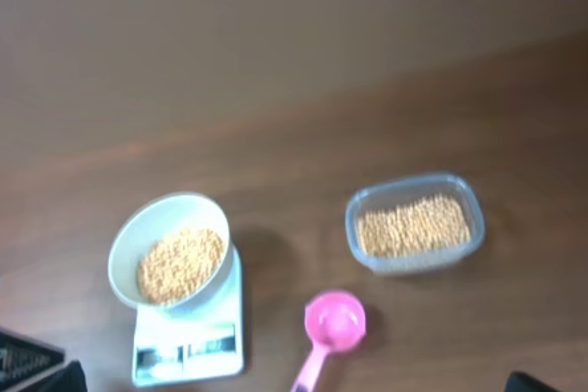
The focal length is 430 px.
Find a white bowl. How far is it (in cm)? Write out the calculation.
Location: (182, 209)
Endpoints: (162, 310), (178, 193)
Span in the image = √((178 − 162)² + (310 − 193)²) = 118 px
Physical span ≈ 16.0 cm
Distance = focal length × physical span / span in the image = 430 × 16.0 / 118 = 58.3 cm
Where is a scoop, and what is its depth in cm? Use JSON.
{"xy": [335, 318], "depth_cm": 53.6}
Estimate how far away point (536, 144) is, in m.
0.63
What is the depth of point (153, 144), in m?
0.83
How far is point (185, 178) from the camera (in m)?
0.76
